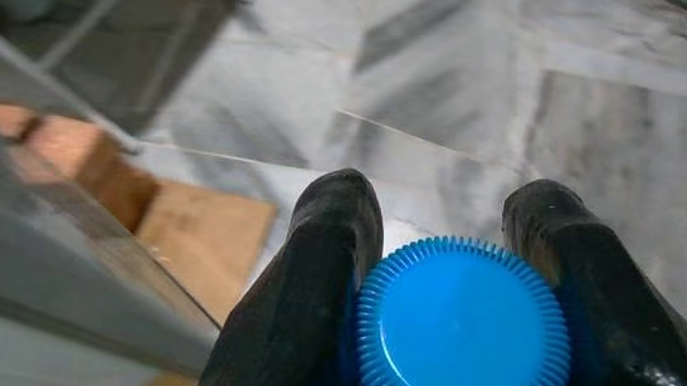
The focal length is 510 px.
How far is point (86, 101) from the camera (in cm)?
97.8
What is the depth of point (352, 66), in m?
1.038
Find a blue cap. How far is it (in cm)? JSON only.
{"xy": [462, 357], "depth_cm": 6.2}
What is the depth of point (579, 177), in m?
0.919
